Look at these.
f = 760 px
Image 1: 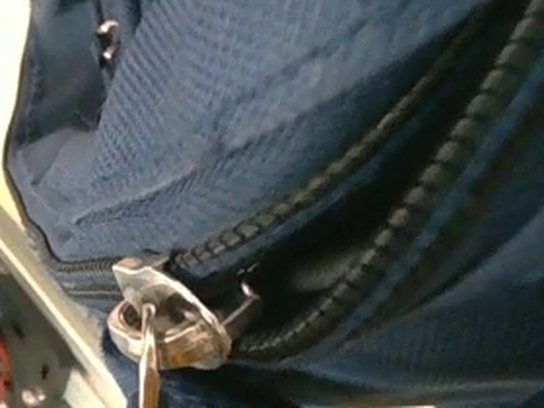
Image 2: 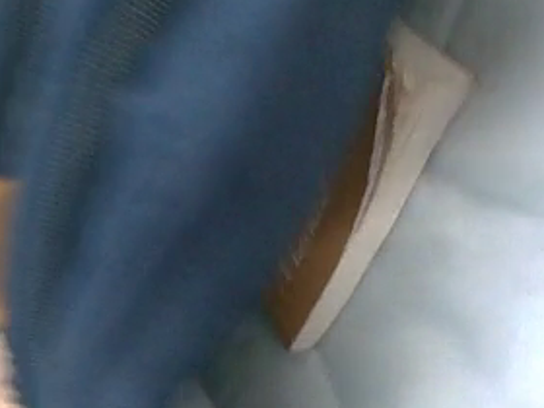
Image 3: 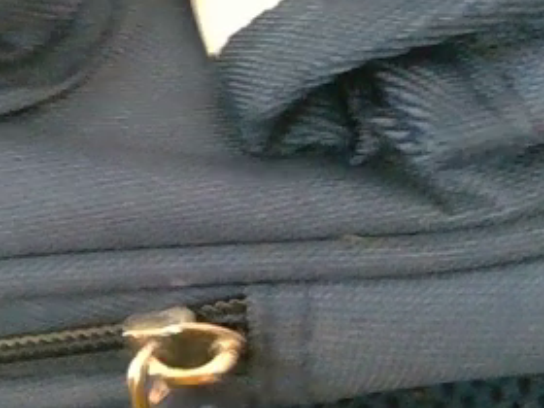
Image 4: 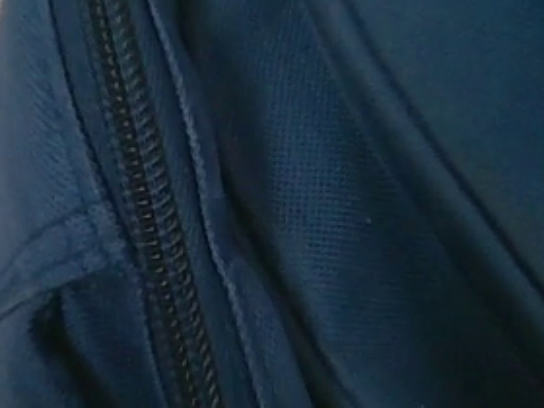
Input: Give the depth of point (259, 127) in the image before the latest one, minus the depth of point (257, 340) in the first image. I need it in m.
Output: 0.021
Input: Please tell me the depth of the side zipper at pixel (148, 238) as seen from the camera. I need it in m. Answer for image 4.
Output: 0.111
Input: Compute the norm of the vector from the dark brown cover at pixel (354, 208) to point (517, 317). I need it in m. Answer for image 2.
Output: 0.079
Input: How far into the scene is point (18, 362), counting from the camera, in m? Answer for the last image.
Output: 0.124
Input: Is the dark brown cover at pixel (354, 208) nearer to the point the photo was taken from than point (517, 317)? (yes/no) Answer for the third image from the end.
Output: No.
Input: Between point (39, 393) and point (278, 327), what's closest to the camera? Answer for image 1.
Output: point (278, 327)
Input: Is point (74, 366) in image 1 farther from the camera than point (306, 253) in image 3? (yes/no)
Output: Yes.
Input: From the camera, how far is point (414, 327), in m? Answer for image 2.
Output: 0.313
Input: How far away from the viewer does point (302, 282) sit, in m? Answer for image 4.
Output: 0.121
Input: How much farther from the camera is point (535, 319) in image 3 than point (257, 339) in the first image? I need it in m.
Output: 0.026
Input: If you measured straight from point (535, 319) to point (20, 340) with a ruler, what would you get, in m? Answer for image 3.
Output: 0.074
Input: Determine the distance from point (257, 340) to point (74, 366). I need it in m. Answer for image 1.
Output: 0.341
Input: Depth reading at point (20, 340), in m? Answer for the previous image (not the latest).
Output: 0.110
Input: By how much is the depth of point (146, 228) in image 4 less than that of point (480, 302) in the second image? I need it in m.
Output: 0.184
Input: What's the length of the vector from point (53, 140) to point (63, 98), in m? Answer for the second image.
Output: 0.011
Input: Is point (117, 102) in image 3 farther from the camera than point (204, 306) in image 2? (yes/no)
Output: No.
